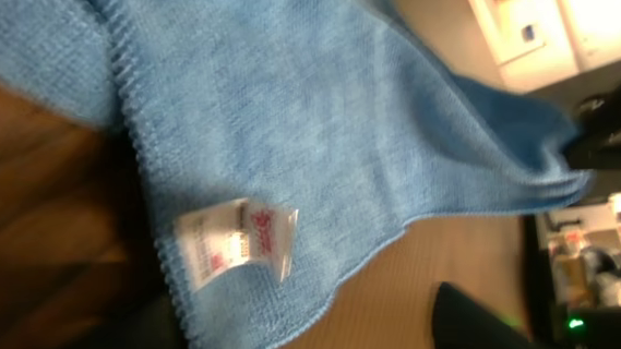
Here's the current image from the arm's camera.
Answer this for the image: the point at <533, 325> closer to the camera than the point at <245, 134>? no
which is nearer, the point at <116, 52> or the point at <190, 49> the point at <116, 52>
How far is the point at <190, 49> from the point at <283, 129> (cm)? 4.8 cm
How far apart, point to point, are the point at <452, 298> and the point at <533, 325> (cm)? 40.2 cm
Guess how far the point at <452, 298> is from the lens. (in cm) 8.3 cm
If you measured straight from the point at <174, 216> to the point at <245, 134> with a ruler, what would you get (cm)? 4.3 cm
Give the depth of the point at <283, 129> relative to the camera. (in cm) 14.7 cm
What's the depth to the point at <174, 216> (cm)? 9.7 cm
